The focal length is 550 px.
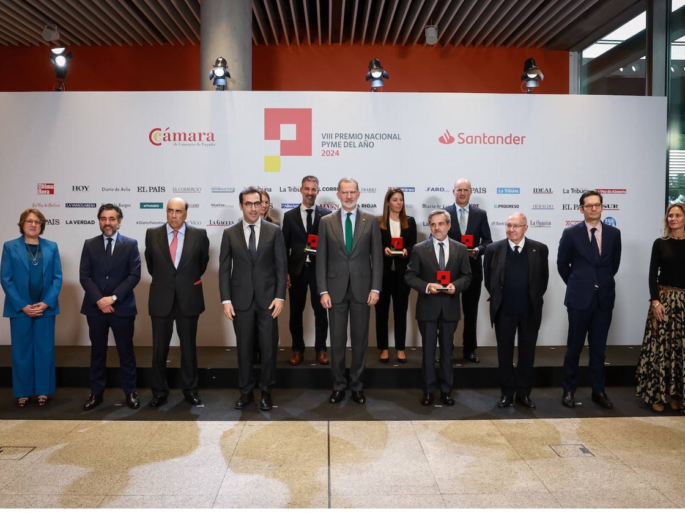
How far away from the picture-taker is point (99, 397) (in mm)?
4263

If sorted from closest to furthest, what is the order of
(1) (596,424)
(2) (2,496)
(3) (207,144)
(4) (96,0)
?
(2) (2,496) → (1) (596,424) → (3) (207,144) → (4) (96,0)

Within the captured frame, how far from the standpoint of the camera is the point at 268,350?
4.19 meters

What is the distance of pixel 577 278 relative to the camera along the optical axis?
4.20 meters

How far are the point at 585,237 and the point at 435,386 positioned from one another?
5.28 ft

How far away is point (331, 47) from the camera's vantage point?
810cm

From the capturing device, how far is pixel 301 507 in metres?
2.68

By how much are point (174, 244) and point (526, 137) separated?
3.62 meters

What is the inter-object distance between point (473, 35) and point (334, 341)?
5388mm

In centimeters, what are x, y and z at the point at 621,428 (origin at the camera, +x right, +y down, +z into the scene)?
(192, 119, 380)

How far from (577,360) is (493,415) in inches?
32.5

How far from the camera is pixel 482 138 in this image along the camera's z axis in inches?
220

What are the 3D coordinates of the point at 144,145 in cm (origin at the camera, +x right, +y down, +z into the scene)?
(-197, -110, 552)

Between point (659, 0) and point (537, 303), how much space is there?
4355 mm

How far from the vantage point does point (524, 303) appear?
4054 millimetres

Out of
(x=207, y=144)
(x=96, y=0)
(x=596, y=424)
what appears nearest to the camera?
(x=596, y=424)

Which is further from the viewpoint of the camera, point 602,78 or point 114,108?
point 602,78

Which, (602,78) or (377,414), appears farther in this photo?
(602,78)

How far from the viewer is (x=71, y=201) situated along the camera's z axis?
5530mm

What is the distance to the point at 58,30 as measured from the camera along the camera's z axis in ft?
23.1

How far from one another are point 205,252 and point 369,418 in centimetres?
177

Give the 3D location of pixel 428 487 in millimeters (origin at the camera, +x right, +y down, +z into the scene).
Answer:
(453, 1216, 2909)

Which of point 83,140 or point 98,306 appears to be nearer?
point 98,306
